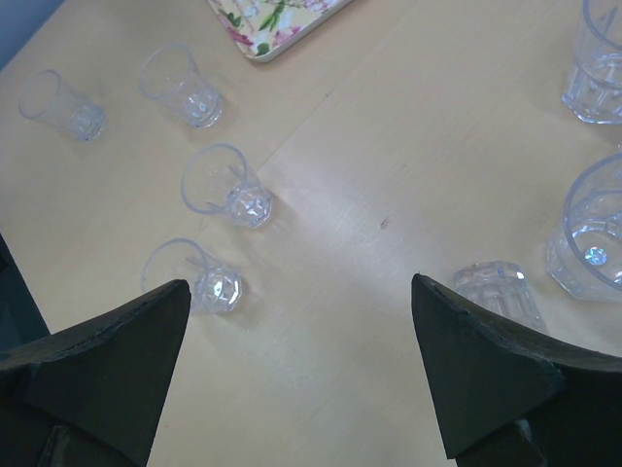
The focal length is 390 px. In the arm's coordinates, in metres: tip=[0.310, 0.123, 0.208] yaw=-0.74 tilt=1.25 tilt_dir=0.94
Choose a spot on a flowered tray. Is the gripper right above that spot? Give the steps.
Flowered tray: at (264, 26)
Where the gripper would land: (375, 335)
Error right in the image: about -0.103 m
Error up in the image: about 0.350 m
Image right, in the arm's axes = (cos(yaw), sin(yaw)) = (cos(-0.74), sin(-0.74)) = (0.738, -0.674)
Image up, in the arm's axes = (-sin(yaw), cos(yaw)) = (0.674, 0.738)
Move = error right * image right + error up * image up = -0.103 * (0.738, -0.674) + 0.350 * (0.674, 0.738) = (0.160, 0.328) m
Target = tip + move = (0.310, 0.123) + (0.160, 0.328) = (0.470, 0.451) m
Distance to move = sqrt(0.160^2 + 0.328^2) = 0.365 m
Lined up (within 0.02 m)? 0.365 >= 0.02, so no
